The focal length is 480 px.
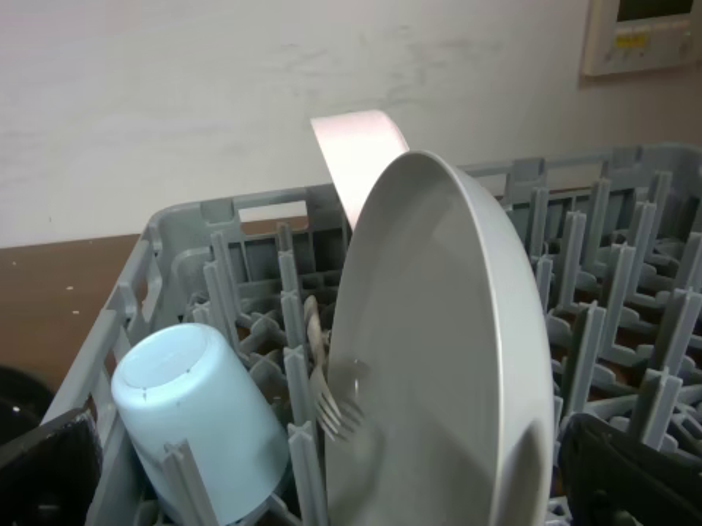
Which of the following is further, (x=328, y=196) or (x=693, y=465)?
(x=328, y=196)

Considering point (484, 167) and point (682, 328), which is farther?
point (484, 167)

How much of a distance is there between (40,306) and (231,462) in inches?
14.38

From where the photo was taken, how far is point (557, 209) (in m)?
0.466

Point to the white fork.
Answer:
(319,379)

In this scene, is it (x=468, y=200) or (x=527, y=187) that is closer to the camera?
(x=468, y=200)

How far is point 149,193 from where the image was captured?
1.971 ft

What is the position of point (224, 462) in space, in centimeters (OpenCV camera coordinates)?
(-6.1, 9.6, 22.4)

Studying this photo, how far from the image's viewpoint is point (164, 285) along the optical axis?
383 millimetres

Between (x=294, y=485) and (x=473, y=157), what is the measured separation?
19.03 inches

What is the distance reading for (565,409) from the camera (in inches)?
11.56

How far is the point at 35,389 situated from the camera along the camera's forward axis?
1.166 feet

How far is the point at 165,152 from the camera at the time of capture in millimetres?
578

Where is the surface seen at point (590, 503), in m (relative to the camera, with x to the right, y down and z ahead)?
(0.043, 0.043, 0.087)

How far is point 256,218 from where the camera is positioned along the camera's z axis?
17.84 inches

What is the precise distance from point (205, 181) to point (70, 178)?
0.170 metres

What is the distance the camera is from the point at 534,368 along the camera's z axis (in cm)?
10.8

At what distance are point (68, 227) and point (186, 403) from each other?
0.518m
